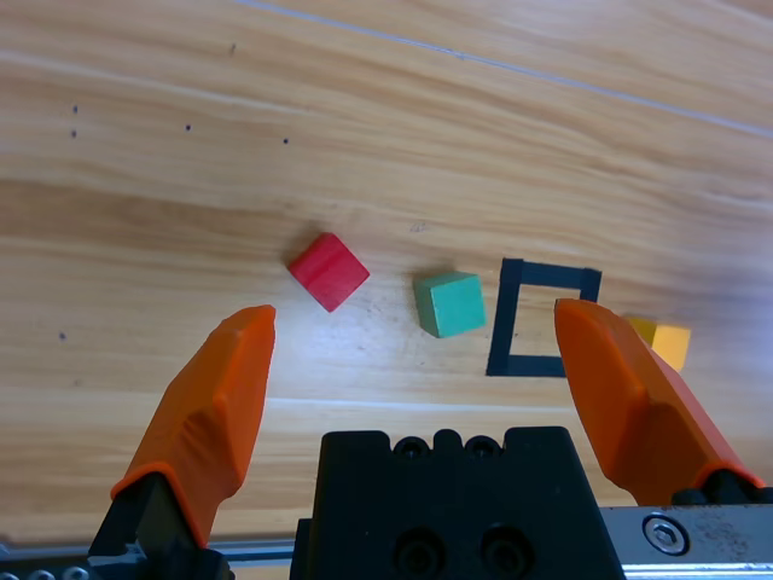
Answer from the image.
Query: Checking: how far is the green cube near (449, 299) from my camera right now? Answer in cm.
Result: 35 cm
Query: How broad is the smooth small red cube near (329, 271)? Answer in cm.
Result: 4 cm
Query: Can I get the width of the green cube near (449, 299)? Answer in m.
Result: 0.05 m
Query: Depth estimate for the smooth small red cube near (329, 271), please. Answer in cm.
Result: 32 cm
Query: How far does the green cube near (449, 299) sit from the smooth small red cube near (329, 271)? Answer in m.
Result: 0.09 m
